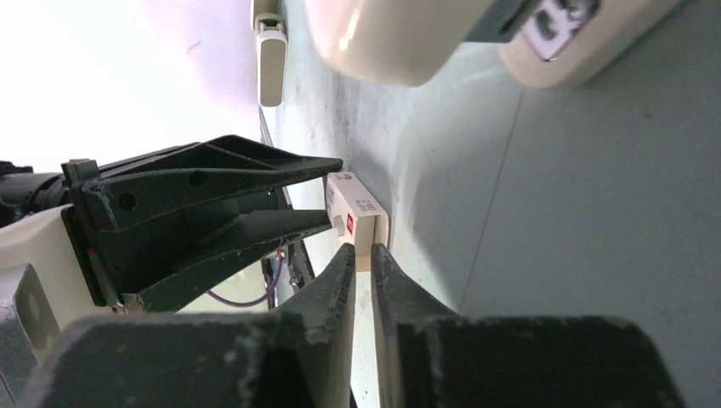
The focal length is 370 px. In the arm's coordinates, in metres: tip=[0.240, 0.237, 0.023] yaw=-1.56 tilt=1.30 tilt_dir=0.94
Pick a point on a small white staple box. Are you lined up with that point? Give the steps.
Small white staple box: pixel (356, 212)
Where the gripper would land if lowered vertically: (361, 248)
Error right in the image ≈ -0.019 m
Error up in the image ≈ 0.009 m
Image right, in the arm's axes = (cos(yaw), sin(yaw)) = (cos(-1.56), sin(-1.56)) = (0.011, -1.000)
Image up, in the arm's axes = (-sin(yaw), cos(yaw)) = (1.000, 0.011)
Move = error right · image right + error up · image up = -0.019 · (0.011, -1.000) + 0.009 · (1.000, 0.011) = (0.009, 0.019) m
Target = tip + move = (0.240, 0.237) + (0.009, 0.019) = (0.249, 0.256) m
Distance to move = √(0.009² + 0.019²) = 0.021 m
Lined up (within 0.02 m)? 0.021 ≥ 0.02, so no
